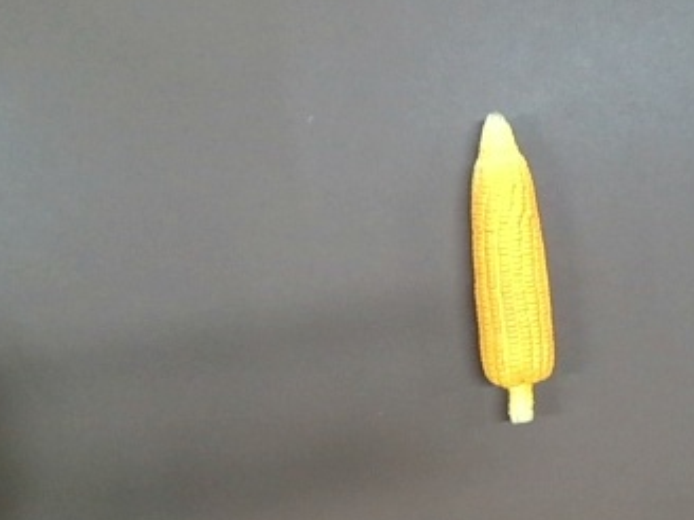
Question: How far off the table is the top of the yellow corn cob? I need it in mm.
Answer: 38

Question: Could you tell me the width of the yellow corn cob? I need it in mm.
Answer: 46

